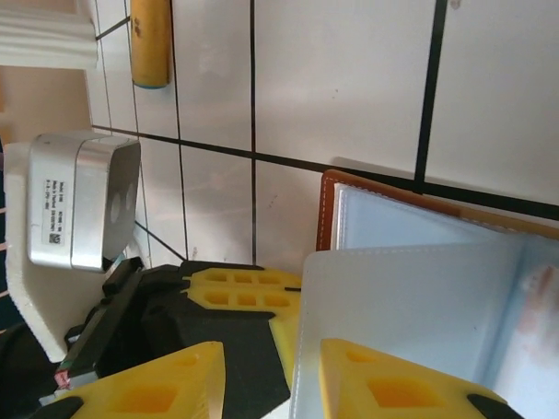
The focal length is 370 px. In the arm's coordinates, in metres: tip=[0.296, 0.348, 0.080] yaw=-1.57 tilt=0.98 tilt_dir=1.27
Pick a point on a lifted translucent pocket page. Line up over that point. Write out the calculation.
Lifted translucent pocket page: pixel (402, 295)
Where the gripper would land: (423, 294)
Gap right in the image ≈ 0.019 m, after correcting for the viewing angle (in raw pixels, the point is left of the landing spot)
Gap up in the image ≈ 0.017 m
Image right, in the arm's axes = (cos(yaw), sin(yaw)) = (cos(-1.57), sin(-1.57)) = (0.001, -1.000)
Image up, in the arm's axes = (-sin(yaw), cos(yaw)) = (1.000, 0.001)
Move = gap right × image right + gap up × image up = 0.019 × (0.001, -1.000) + 0.017 × (1.000, 0.001) = (0.017, -0.019) m
Goal = tip + move = (0.296, 0.348) + (0.017, -0.019) = (0.313, 0.329) m
Length of the move = √(0.017² + (-0.019)²) = 0.025 m
Lined up before moving (within 0.02 m)? 0.025 ≥ 0.02, so no
